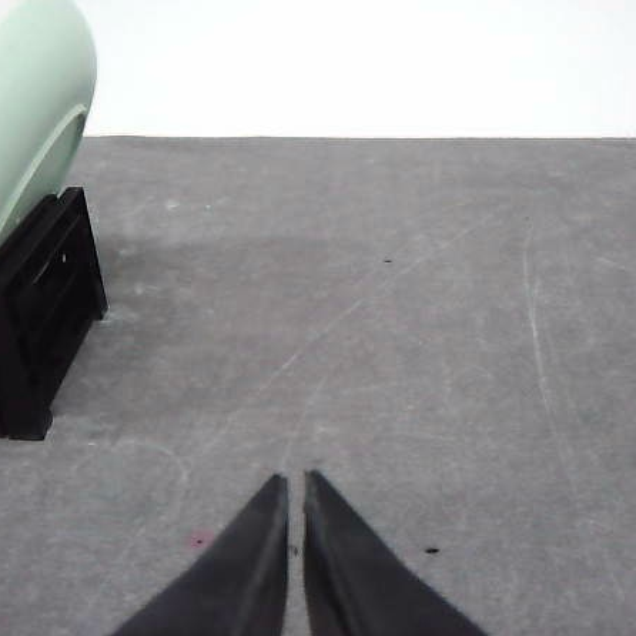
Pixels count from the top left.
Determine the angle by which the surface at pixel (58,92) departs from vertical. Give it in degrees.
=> 12
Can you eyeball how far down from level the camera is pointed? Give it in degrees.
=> 32
